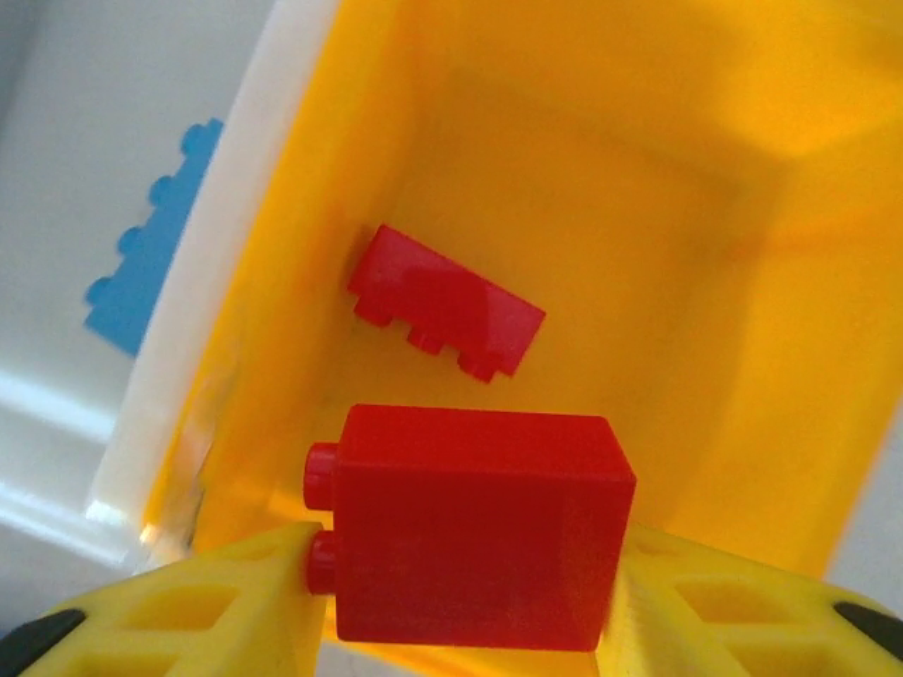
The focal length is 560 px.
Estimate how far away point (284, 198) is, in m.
0.093
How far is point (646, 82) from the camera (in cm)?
13.8
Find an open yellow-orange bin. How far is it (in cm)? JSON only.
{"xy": [706, 212], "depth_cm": 16.7}
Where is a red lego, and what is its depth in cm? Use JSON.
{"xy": [480, 522], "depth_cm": 7.2}
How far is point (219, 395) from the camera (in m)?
0.095
